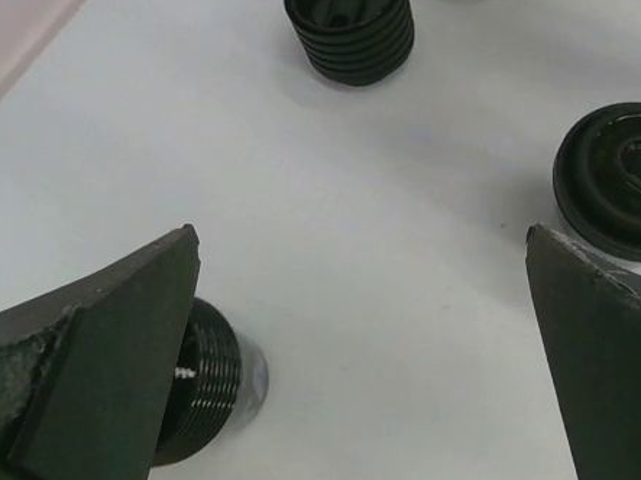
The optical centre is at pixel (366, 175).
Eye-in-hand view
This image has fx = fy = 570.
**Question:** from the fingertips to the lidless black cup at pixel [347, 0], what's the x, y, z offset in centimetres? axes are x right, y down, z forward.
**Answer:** [-1.2, -14.8, 27.4]

